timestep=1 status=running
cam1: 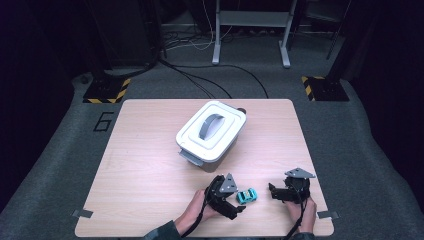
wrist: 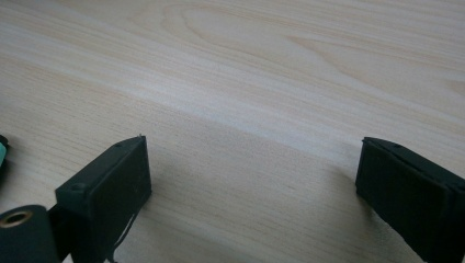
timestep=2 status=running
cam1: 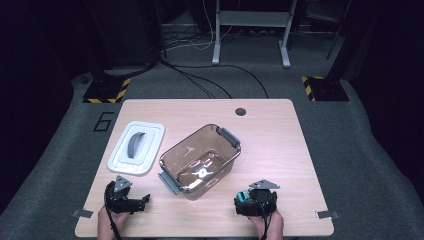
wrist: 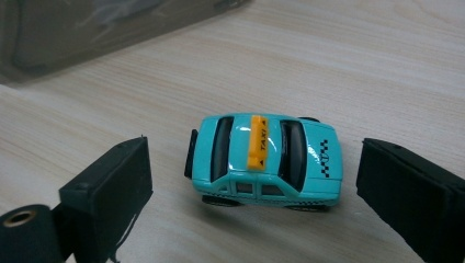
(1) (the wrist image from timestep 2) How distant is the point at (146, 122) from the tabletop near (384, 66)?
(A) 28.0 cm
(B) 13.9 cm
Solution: B
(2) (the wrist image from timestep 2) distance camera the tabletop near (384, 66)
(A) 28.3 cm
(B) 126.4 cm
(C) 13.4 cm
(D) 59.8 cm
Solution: C
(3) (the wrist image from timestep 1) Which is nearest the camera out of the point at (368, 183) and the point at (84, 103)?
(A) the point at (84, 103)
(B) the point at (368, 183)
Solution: B
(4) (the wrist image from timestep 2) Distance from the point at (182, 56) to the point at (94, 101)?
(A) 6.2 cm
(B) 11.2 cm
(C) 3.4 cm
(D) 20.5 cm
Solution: A
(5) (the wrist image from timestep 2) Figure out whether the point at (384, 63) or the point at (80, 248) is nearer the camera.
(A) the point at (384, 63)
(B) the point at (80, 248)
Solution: B
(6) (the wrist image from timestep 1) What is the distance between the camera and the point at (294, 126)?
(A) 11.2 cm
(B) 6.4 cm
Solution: A
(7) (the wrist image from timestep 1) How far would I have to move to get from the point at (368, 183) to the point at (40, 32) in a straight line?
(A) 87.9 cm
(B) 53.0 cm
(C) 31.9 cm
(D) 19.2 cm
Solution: D
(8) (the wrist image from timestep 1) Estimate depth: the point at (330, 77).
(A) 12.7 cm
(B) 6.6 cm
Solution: A
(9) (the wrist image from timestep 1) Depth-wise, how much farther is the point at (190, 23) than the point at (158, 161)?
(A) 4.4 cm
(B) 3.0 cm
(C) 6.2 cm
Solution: A
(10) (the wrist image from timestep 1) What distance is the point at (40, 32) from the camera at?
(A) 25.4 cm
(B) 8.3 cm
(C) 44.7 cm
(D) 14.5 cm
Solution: D
